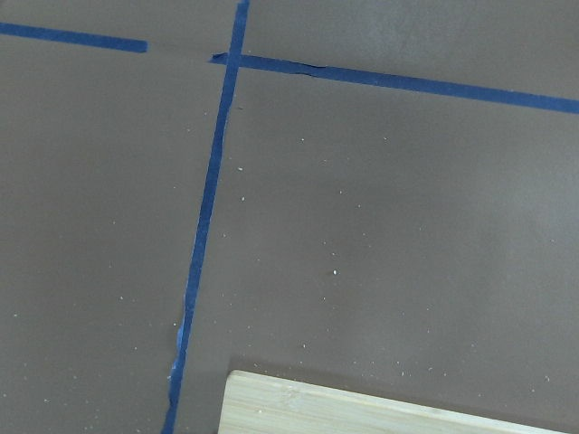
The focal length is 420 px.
Input: In this picture, how far from the camera is the surface at column 213, row 215? (Unit: inches) A rough figure will do. Use a full sentence.
Output: From where the picture was taken, the surface at column 213, row 215 is about 13 in away.
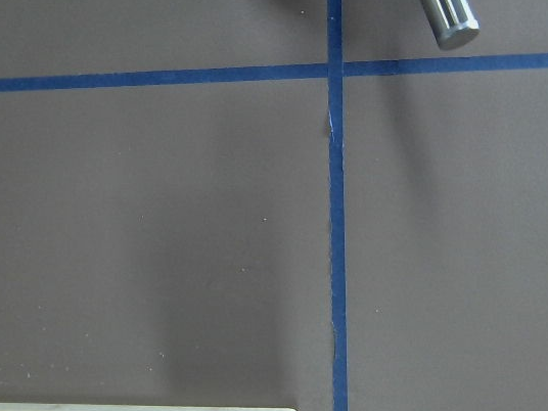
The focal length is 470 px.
Input: In this picture, how far from the camera is the surface at column 316, row 365? (Unit: inches) A rough figure will do. Use a full sentence.
Output: From where the picture was taken, the surface at column 316, row 365 is about 13 in away.
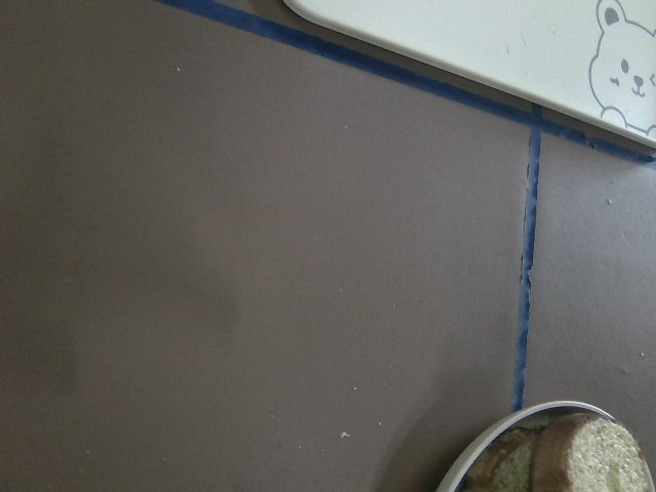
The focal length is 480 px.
Input: In this picture, how far from the camera is the surface at column 507, row 323? (Unit: inches) A rough figure will do. Use a full sentence.
Output: From where the picture was taken, the surface at column 507, row 323 is about 12 in away.
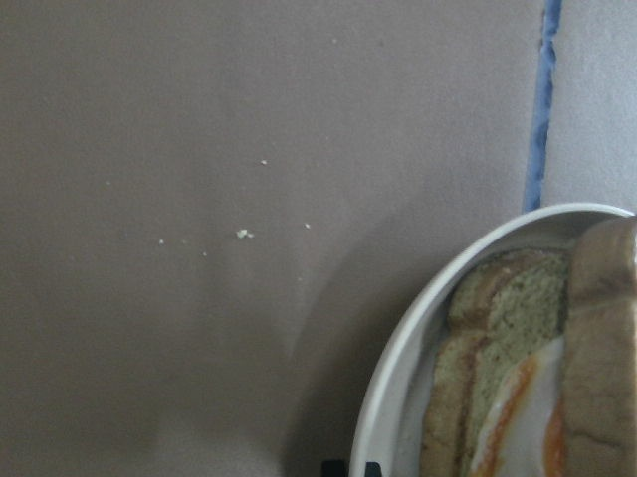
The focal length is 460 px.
Input: In this picture, how far from the camera is the surface at column 347, row 405? (Unit: inches) A rough figure will do. Use a full sentence.
Output: From where the picture was taken, the surface at column 347, row 405 is about 6 in away.
